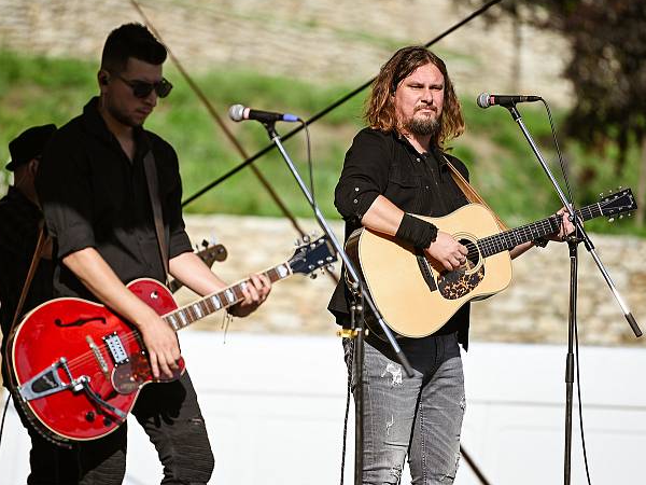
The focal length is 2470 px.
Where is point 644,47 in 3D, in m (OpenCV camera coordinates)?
(4.05, -2.45, 31.17)

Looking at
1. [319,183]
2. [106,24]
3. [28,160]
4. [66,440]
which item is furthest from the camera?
[106,24]

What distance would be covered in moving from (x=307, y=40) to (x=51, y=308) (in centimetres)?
3841

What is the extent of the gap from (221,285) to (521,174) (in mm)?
29718

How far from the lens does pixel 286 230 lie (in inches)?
961

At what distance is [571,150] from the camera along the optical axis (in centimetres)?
3921

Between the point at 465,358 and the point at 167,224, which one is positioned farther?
the point at 465,358

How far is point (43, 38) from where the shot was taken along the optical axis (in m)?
43.2

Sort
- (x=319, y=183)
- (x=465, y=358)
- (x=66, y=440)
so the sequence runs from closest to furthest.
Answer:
(x=66, y=440) → (x=465, y=358) → (x=319, y=183)

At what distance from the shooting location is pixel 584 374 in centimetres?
1121

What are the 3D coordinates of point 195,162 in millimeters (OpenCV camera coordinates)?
(-1732, -1089, 33511)

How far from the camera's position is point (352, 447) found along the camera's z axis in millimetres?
10543

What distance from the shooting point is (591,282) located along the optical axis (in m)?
25.1

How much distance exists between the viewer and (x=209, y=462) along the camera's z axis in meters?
7.85

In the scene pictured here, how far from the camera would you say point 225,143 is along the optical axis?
35765mm

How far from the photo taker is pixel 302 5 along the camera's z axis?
165 ft

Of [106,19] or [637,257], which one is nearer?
[637,257]

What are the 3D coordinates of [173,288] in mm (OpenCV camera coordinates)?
(-648, 199, 10728)

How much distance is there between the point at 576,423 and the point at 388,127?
300 cm

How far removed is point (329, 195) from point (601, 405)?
20.9 meters

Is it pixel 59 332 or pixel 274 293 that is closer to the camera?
pixel 59 332

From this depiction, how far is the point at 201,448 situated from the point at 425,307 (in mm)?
913

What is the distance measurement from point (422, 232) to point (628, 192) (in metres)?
1.18
